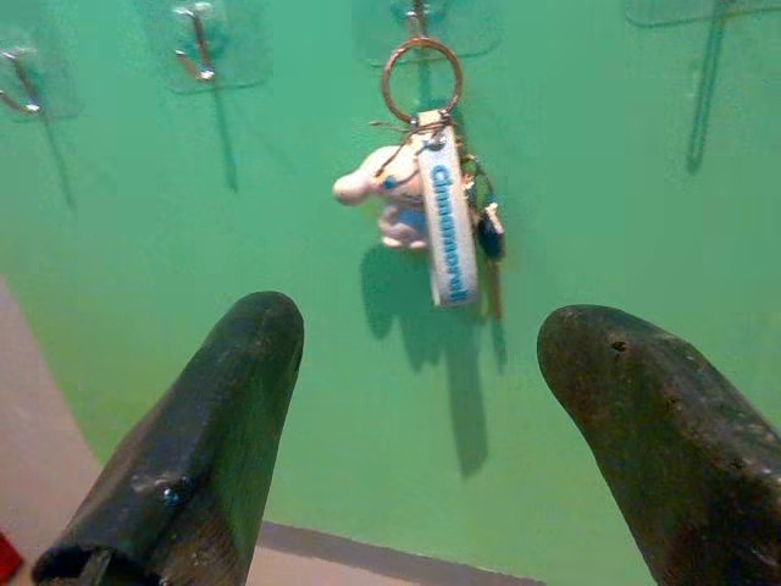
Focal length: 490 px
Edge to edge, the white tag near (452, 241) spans 0.014 metres.
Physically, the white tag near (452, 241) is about 0.057 metres in length.
